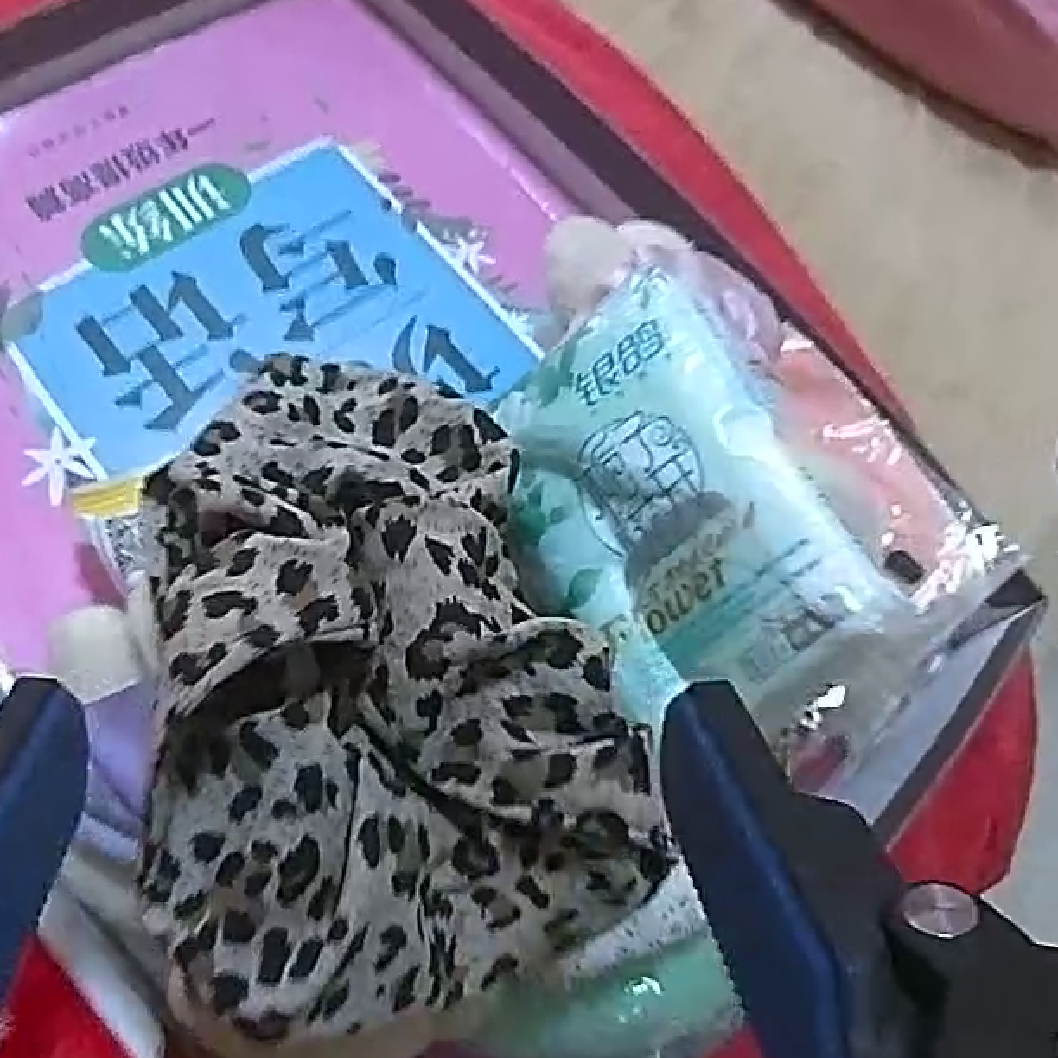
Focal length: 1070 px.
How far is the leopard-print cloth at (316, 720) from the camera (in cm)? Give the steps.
Physical span ≈ 6.3 cm
Endpoints: (147, 798), (543, 616)
Span in the image = sqrt((543 - 147)^2 + (798 - 616)^2) = 436 px
Distance from the camera = focal length * physical span / span in the image = 1070 * 6.3 / 436 = 15.5 cm
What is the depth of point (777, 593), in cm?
15.5
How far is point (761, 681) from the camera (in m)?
0.156
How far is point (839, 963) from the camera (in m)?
0.071
